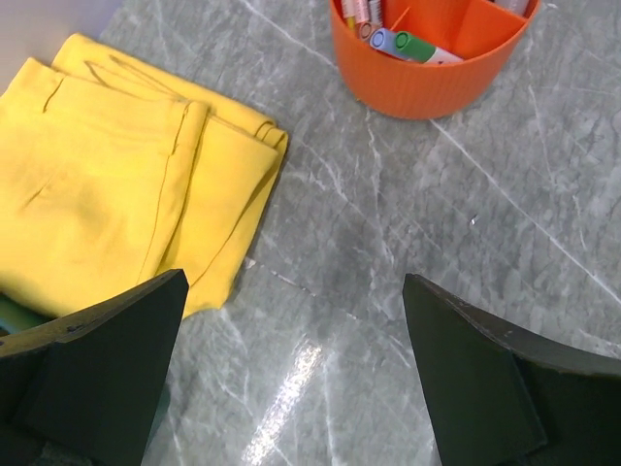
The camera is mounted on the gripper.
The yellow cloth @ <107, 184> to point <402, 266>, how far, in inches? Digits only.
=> 10.9
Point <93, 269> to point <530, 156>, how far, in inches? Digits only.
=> 15.3
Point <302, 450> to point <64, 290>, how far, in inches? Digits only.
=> 9.6
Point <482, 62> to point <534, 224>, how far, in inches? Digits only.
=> 5.7
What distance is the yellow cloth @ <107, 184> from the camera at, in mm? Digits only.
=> 347
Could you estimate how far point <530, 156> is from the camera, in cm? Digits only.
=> 32.6
